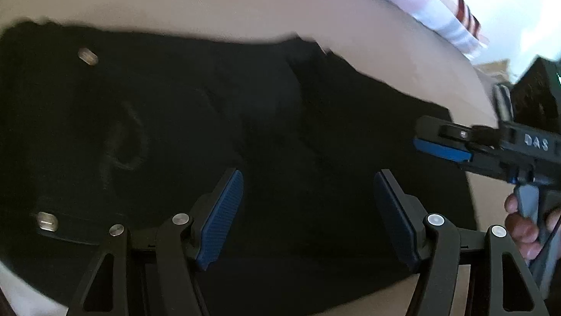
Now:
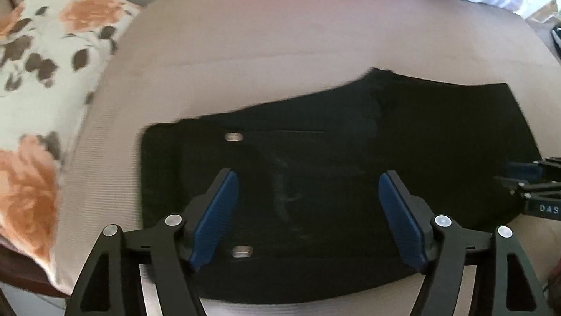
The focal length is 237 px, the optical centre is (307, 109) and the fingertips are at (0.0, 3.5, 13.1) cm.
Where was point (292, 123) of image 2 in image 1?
[171, 64]
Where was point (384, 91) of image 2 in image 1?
[306, 66]
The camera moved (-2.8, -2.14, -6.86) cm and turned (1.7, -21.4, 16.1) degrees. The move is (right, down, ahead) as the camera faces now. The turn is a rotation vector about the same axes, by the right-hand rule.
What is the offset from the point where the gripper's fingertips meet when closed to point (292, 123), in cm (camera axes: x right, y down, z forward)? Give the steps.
Same point in image 1: (171, 64)
Lens distortion: too large to triangulate
Depth ≈ 24.8 cm
Right of the camera = (x - centre x) * depth / focal length = (292 - 307) * 24.8 / 237 = -1.6 cm
Down from the camera = (y - centre y) * depth / focal length = (123 - 109) * 24.8 / 237 = 1.5 cm
From the fingertips = (right, down, depth) - fingertips = (-1.6, 1.5, 24.8) - (0.0, 3.5, 13.1) = (-1.6, -2.0, 11.7) cm
Would closing now pinch that exact spot? no
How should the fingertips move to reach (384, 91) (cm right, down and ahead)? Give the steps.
Same point in image 1: (306, 66)
Lens distortion: small
With the camera's turn undone = (306, 66) rotated by (-1.7, 21.4, -16.1) degrees = (385, 60)
Shift in y = 60 - 91 = -31 px
Pixels from centre = 60 - 109 = -49 px
Depth = (focal length * move down - pixels from centre * move ahead) / shift = (237 * (-2.14) - (-49) * (-6.86)) / (-31) = (-507.18 - 336.14) / (-31) = -843.32 / (-31) = 27.2 cm
Right of the camera ≈ 9.2 cm
Down from the camera ≈ -2.1 cm
From the fingertips = (right, down, depth) - fingertips = (9.2, -2.1, 27.2) - (0.0, 3.5, 13.1) = (9.2, -5.6, 14.1) cm
Would closing now pinch that exact spot? no
